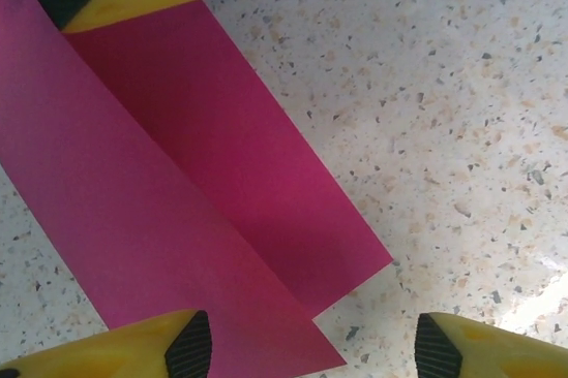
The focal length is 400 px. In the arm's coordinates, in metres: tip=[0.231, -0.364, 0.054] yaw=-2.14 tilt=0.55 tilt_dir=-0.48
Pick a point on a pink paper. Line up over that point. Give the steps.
Pink paper: pixel (145, 243)
Going straight down, the gripper lands at: (320, 294)
Error right in the picture ≈ -0.062 m
Error up in the picture ≈ 0.016 m
Picture right, in the arm's axes = (cos(yaw), sin(yaw)) = (cos(-2.14), sin(-2.14)) = (-0.539, -0.842)
Picture up, in the arm's axes = (-sin(yaw), cos(yaw)) = (0.842, -0.539)
Move = error right * picture right + error up * picture up = -0.062 * (-0.539, -0.842) + 0.016 * (0.842, -0.539) = (0.047, 0.044) m
Target = tip + move = (0.231, -0.364) + (0.047, 0.044) = (0.278, -0.320) m
Distance to move = sqrt(0.047^2 + 0.044^2) = 0.064 m
Lined up before moving (within 0.02 m)? 0.064 >= 0.02, so no
